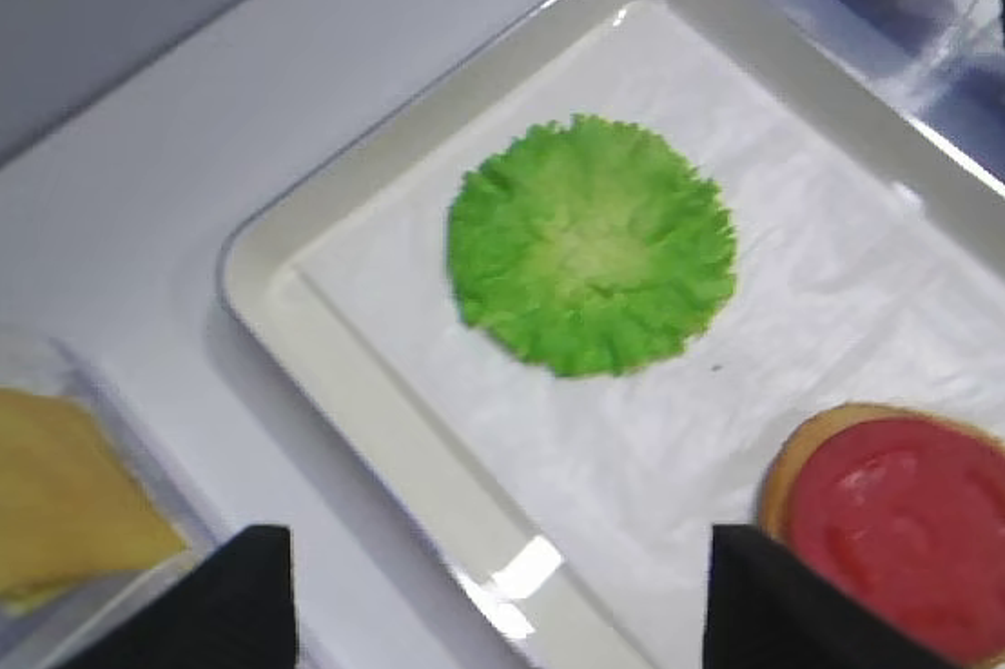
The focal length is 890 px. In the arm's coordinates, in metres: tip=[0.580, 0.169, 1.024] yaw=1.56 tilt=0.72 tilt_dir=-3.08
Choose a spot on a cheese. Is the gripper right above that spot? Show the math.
Cheese: pixel (26, 490)
Where the gripper would land: (531, 655)
Gap right in the picture: about -0.155 m
Gap up in the picture: about 0.048 m
Picture right, in the arm's axes = (cos(yaw), sin(yaw)) = (cos(1.56), sin(1.56)) = (0.011, 1.000)
Picture up, in the arm's axes = (-sin(yaw), cos(yaw)) = (-1.000, 0.011)
Move = gap right * picture right + gap up * picture up = -0.155 * (0.011, 1.000) + 0.048 * (-1.000, 0.011) = (-0.050, -0.154) m
New position = tip + move = (0.580, 0.169) + (-0.050, -0.154) = (0.530, 0.015) m
Length of the move = sqrt((-0.050)^2 + (-0.154)^2) = 0.162 m
Lined up (within 0.02 m)? 0.162 >= 0.02, so no
